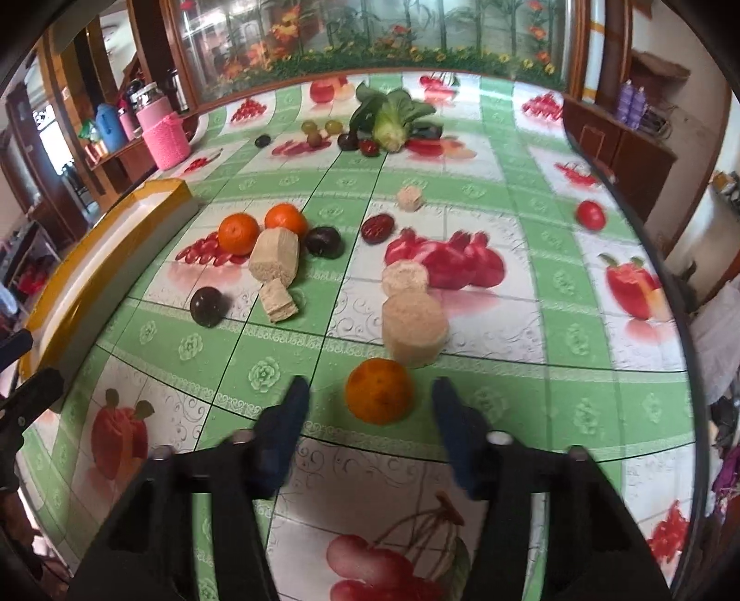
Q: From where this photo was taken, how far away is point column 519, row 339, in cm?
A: I'd estimate 15.4cm.
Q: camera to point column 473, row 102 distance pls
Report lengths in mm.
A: The depth is 362mm.
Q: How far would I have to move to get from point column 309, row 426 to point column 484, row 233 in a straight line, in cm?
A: ~18.7cm
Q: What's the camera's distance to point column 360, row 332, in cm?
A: Its depth is about 16.8cm.
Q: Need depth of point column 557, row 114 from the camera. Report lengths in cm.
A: Depth: 32.3cm.
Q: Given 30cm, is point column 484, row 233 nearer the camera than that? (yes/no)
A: Yes.
